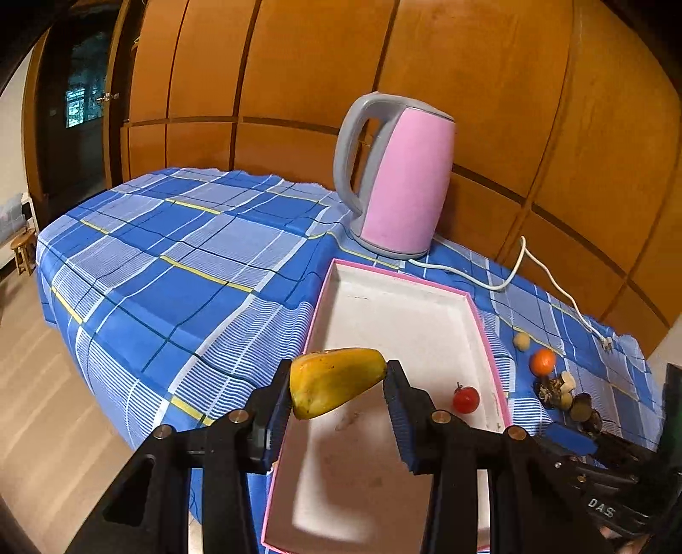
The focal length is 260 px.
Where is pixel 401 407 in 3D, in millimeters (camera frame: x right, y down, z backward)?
(21, 37, -80)

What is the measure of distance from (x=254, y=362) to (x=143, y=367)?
109 mm

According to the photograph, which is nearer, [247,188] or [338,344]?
[338,344]

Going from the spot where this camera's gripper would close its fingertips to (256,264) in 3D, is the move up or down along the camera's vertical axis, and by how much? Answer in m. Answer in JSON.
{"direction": "up", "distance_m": 0.078}

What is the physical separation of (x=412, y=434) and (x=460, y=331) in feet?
0.880

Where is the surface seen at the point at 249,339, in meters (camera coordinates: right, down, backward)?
(-0.084, 0.040, -0.236)

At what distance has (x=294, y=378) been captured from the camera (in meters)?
0.094

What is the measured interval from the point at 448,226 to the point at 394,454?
1.616 feet

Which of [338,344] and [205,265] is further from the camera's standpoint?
[205,265]

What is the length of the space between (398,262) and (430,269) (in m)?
0.054

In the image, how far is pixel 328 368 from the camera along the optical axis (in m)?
0.096

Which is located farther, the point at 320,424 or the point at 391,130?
the point at 391,130

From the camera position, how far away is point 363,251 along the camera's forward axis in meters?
0.406

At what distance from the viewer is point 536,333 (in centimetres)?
34.4

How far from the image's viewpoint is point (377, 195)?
0.356m

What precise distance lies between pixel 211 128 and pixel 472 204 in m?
0.747

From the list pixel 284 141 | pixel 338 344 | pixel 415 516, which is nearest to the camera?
pixel 415 516

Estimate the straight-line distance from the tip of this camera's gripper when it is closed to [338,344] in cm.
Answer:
12.3

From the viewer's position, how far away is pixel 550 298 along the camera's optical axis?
44.1 cm

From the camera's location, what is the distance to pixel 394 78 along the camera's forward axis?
39.4cm

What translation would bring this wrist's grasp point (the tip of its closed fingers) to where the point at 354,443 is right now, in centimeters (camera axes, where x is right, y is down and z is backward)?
(1.2, 7.7, -4.7)

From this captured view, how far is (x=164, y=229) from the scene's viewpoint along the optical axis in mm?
365

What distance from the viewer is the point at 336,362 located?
0.325 ft

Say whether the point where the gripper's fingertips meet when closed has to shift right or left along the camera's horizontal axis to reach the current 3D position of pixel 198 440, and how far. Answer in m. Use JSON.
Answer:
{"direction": "left", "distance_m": 0.043}

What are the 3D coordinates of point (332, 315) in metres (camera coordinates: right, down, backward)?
(-0.007, 0.020, -0.283)

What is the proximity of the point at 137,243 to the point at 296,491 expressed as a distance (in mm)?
409

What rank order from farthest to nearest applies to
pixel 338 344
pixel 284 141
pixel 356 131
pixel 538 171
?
pixel 284 141, pixel 538 171, pixel 356 131, pixel 338 344
